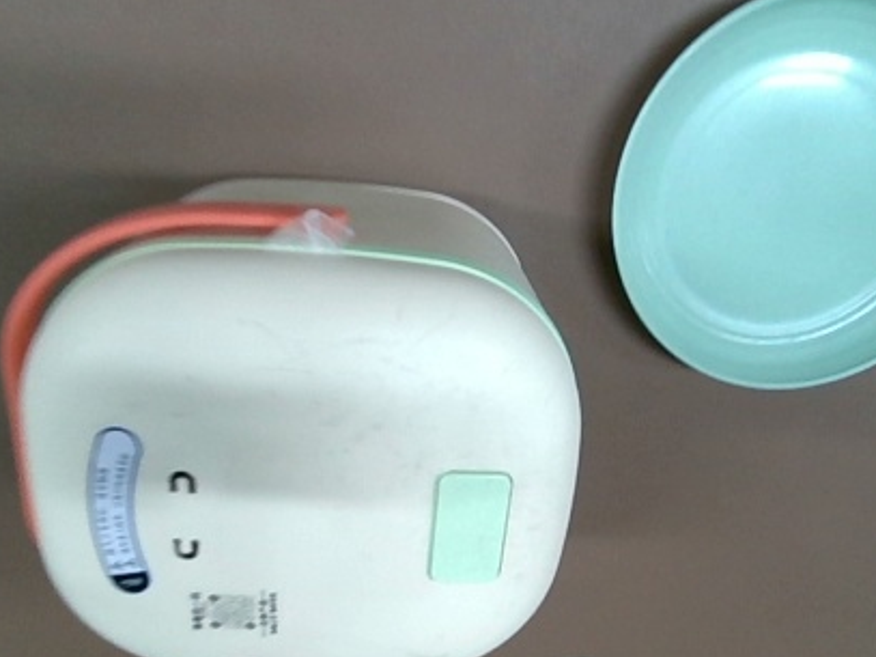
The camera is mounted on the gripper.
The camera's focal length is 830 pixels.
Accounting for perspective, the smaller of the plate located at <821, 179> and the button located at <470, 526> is the button.
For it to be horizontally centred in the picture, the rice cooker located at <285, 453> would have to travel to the right.
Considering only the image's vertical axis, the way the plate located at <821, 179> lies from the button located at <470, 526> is up.
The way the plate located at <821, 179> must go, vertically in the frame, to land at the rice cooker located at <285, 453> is down.
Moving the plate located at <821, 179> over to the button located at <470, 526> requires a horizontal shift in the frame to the left.
